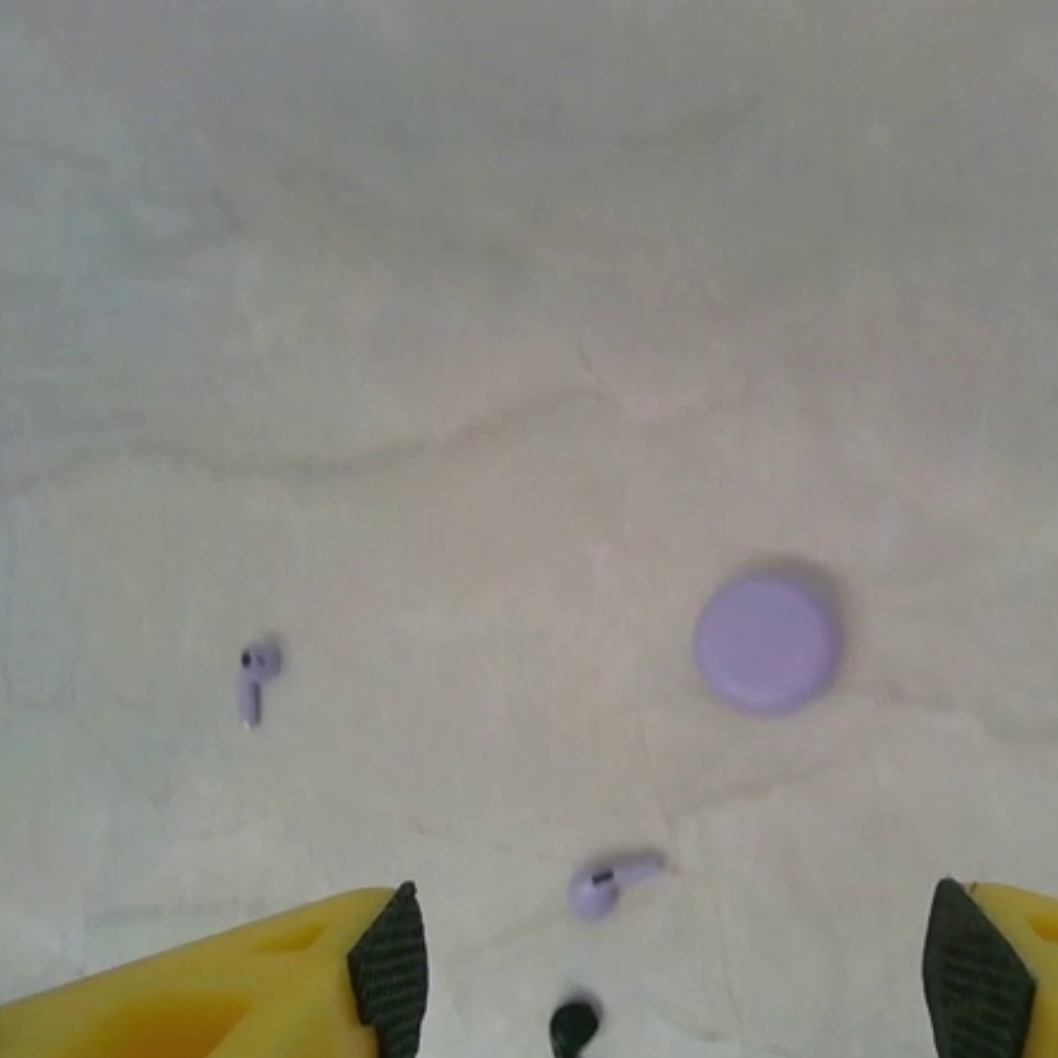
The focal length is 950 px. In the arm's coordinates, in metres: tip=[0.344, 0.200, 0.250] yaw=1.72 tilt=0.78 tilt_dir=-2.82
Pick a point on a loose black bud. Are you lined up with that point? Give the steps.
Loose black bud: pixel (579, 1044)
Spot straight below the gripper: (789, 895)
Offset right in the picture ≈ -0.072 m
Offset up in the picture ≈ -0.047 m
Picture right, in the arm's axes = (cos(yaw), sin(yaw)) = (cos(1.72), sin(1.72)) = (-0.149, 0.989)
Picture up, in the arm's axes = (-sin(yaw), cos(yaw)) = (-0.989, -0.149)
Move = offset right * picture right + offset up * picture up = -0.072 * (-0.149, 0.989) + (-0.047) * (-0.989, -0.149) = (0.057, -0.064) m
Goal = tip + move = (0.344, 0.200) + (0.057, -0.064) = (0.401, 0.136) m
Length of the move = sqrt(0.057^2 + (-0.064)^2) = 0.086 m
Lined up (within 0.02 m)? 0.086 >= 0.02, so no
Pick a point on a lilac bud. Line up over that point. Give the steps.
Lilac bud: pixel (253, 682)
Spot straight below the gripper: (789, 895)
Offset right in the picture ≈ -0.208 m
Offset up in the picture ≈ 0.082 m
Picture right, in the arm's axes = (cos(yaw), sin(yaw)) = (cos(1.72), sin(1.72)) = (-0.149, 0.989)
Picture up, in the arm's axes = (-sin(yaw), cos(yaw)) = (-0.989, -0.149)
Move = offset right * picture right + offset up * picture up = -0.208 * (-0.149, 0.989) + 0.082 * (-0.989, -0.149) = (-0.050, -0.218) m
Goal = tip + move = (0.344, 0.200) + (-0.050, -0.218) = (0.294, -0.018) m
Length of the move = sqrt((-0.050)^2 + (-0.218)^2) = 0.224 m
Lined up already (within 0.02 m)? 0.224 >= 0.02, so no
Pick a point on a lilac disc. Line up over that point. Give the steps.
Lilac disc: pixel (764, 641)
Spot straight below the gripper: (789, 895)
Offset right in the picture ≈ -0.003 m
Offset up in the picture ≈ 0.082 m
Picture right, in the arm's axes = (cos(yaw), sin(yaw)) = (cos(1.72), sin(1.72)) = (-0.149, 0.989)
Picture up, in the arm's axes = (-sin(yaw), cos(yaw)) = (-0.989, -0.149)
Move = offset right * picture right + offset up * picture up = -0.003 * (-0.149, 0.989) + 0.082 * (-0.989, -0.149) = (-0.081, -0.015) m
Goal = tip + move = (0.344, 0.200) + (-0.081, -0.015) = (0.263, 0.185) m
Length of the move = sqrt((-0.081)^2 + (-0.015)^2) = 0.082 m
Lined up already (within 0.02 m)? 0.082 >= 0.02, so no
